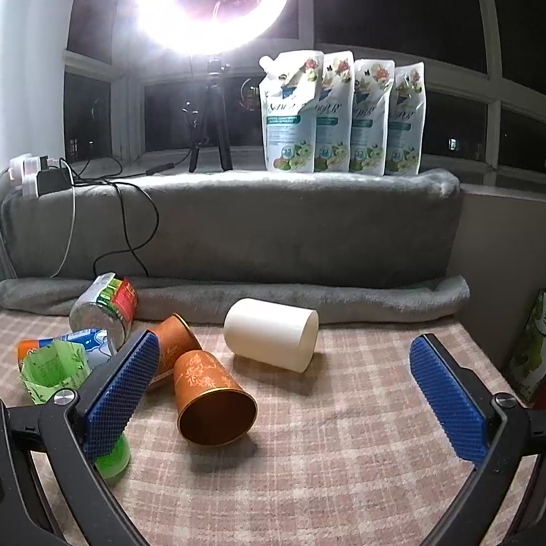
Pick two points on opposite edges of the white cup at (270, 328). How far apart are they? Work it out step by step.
Actual size ≈ 7.0 cm
Edges: (264, 363), (276, 303)
Size in pixels = √((276 − 264)² + (363 − 303)²) = 61 px
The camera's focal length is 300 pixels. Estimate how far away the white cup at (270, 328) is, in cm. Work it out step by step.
Distance = focal length × actual size ÷ size in pixels = 300 × 7.0 ÷ 61 = 34.4 cm
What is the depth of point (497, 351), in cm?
54.0
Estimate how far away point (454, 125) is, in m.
1.11
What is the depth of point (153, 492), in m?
0.18
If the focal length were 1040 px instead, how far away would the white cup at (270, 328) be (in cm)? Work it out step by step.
Distance = focal length × actual size ÷ size in pixels = 1040 × 7.0 ÷ 61 = 119.3 cm
